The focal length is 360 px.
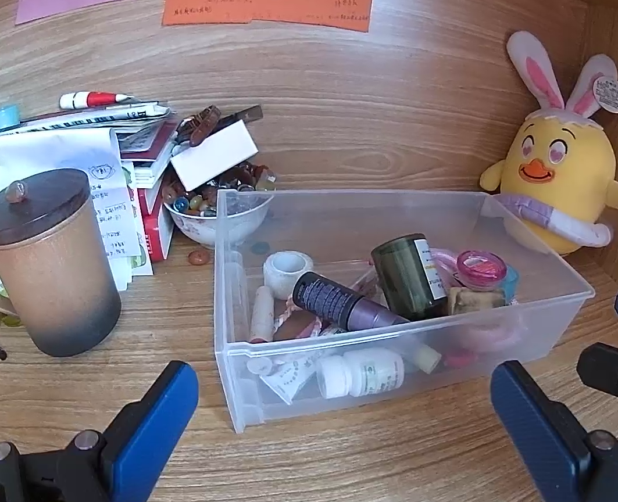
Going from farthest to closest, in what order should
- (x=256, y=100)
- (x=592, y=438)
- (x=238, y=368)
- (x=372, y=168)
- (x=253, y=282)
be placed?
(x=372, y=168)
(x=256, y=100)
(x=253, y=282)
(x=238, y=368)
(x=592, y=438)

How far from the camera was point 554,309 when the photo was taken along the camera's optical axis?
198 mm

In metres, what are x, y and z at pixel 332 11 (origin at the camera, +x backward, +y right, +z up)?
(-0.305, 0.018, 0.244)

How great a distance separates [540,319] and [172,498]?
0.830ft

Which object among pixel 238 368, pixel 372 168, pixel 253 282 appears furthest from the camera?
pixel 372 168

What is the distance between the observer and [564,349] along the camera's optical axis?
0.248 meters

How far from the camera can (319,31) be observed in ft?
1.034

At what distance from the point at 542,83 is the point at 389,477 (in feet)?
1.461

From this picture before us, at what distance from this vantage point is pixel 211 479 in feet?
0.535

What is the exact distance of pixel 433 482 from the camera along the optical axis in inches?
6.46

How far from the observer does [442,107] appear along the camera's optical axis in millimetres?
384

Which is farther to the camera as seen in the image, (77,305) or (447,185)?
(447,185)

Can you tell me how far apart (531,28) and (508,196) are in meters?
0.237

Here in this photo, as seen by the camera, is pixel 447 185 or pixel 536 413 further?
pixel 447 185

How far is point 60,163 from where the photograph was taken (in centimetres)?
21.3

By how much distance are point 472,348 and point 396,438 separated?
0.073 metres

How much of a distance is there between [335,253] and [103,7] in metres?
0.347

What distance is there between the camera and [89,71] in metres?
0.284

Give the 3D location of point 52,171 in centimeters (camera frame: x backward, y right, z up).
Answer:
(-21.2, -19.3, 6.0)

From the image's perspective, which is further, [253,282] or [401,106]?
[401,106]

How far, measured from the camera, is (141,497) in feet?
0.210

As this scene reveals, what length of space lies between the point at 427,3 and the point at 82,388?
1.558 ft

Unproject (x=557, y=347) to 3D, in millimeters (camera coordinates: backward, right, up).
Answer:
(-252, 218, -85)
